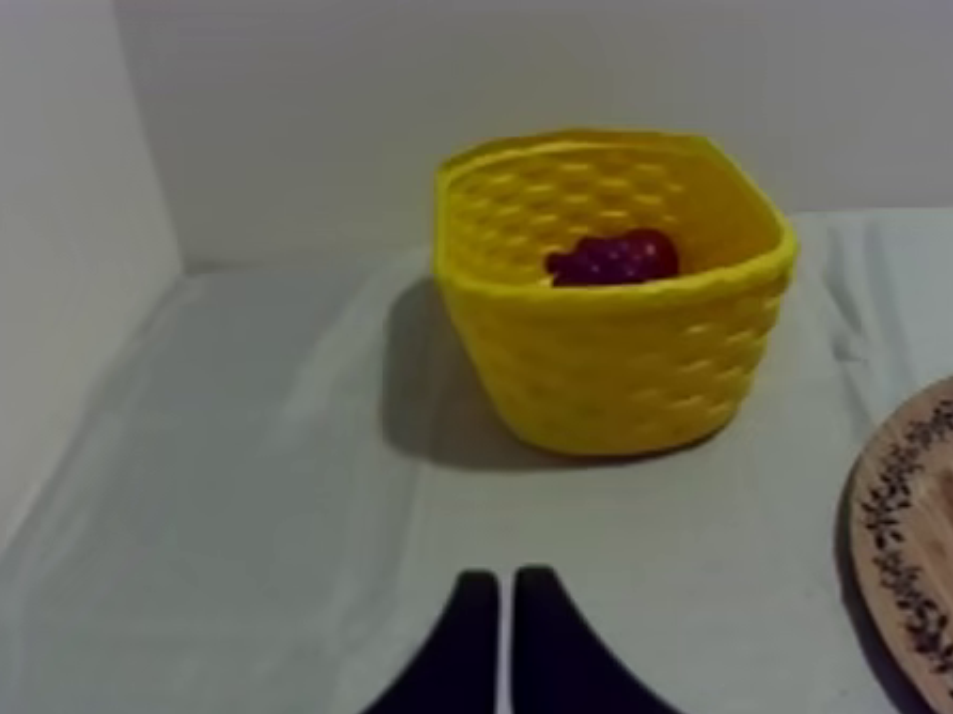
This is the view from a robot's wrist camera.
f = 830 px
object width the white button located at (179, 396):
not in frame
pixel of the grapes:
(614, 259)
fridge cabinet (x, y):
not found
